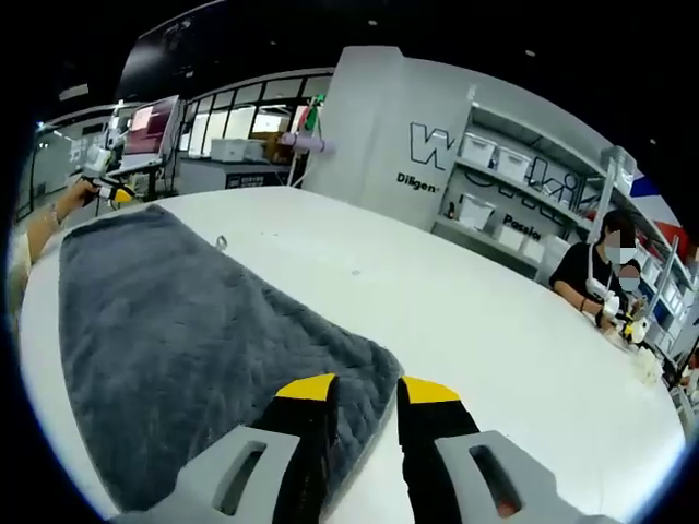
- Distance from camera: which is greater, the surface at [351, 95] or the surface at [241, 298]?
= surface at [351, 95]
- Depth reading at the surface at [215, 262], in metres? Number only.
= 0.30
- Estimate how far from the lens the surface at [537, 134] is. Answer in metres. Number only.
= 1.29
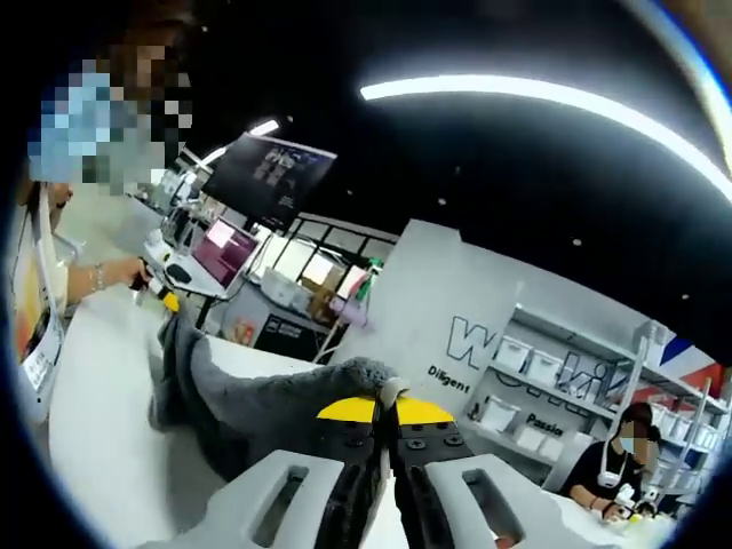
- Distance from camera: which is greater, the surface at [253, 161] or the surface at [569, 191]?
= surface at [569, 191]
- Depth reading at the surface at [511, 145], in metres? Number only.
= 1.61
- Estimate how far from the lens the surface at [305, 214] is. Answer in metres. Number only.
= 5.57
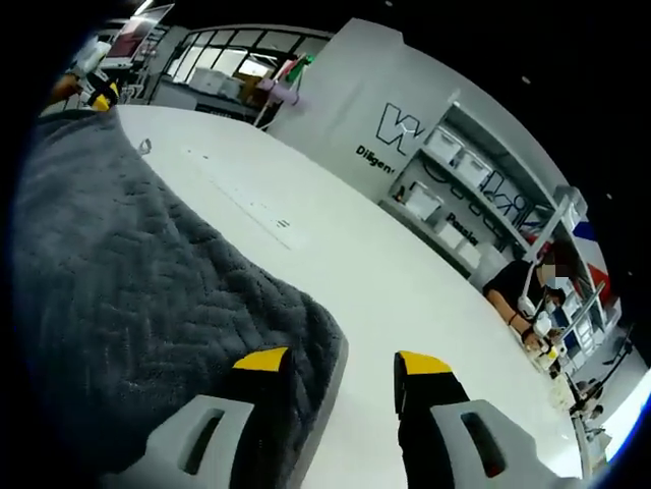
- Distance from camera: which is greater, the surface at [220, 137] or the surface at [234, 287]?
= surface at [220, 137]
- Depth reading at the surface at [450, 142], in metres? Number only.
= 1.46
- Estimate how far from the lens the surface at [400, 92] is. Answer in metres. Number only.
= 1.88
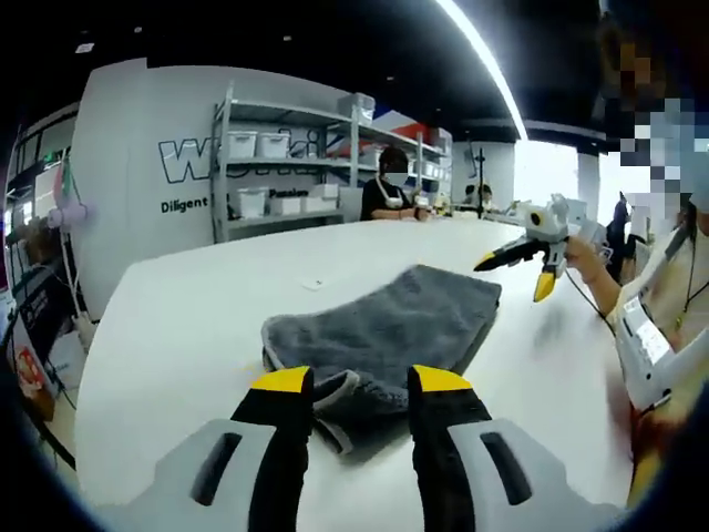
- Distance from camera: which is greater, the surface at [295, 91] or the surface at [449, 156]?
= surface at [449, 156]
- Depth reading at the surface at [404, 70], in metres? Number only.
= 2.38
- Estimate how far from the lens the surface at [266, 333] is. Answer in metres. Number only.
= 0.22
